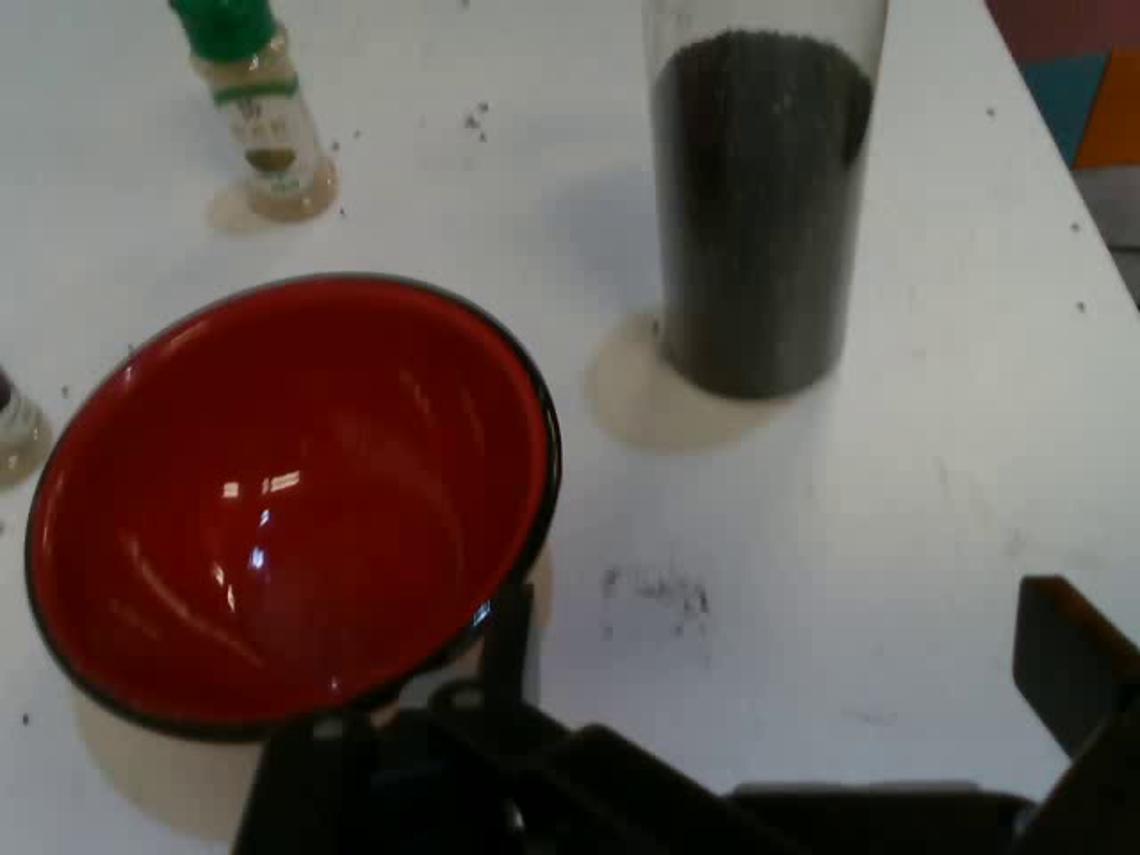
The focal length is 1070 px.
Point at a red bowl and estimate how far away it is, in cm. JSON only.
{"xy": [269, 517], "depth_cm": 36.9}
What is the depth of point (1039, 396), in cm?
36.4
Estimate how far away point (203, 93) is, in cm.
52.3
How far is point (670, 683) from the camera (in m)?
0.322
